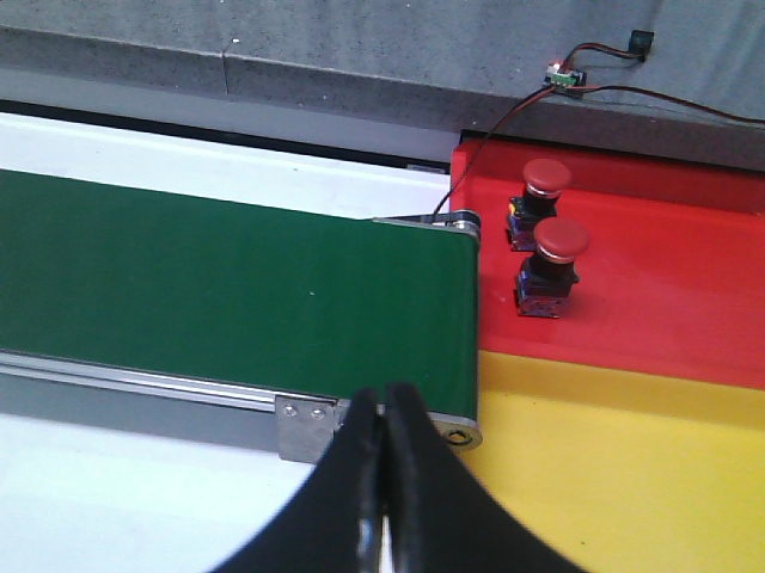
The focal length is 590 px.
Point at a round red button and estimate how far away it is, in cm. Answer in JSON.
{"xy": [548, 176], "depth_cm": 46.4}
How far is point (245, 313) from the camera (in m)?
0.355
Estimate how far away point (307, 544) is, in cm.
6.6
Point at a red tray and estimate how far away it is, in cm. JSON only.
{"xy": [667, 301], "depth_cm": 48.2}
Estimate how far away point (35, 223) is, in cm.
39.3
